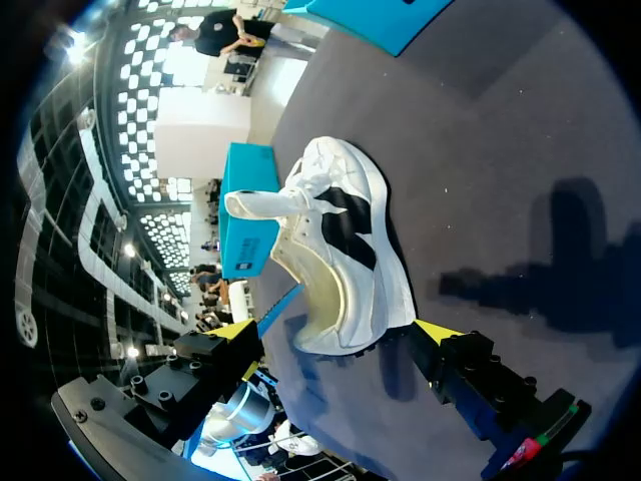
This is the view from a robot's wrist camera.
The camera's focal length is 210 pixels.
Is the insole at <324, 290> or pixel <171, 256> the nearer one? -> insole at <324, 290>
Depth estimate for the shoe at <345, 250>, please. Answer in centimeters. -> 20
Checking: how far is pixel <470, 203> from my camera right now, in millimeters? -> 158
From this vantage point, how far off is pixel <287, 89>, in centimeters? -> 270
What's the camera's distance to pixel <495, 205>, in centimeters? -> 14
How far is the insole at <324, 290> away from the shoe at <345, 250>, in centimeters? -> 5
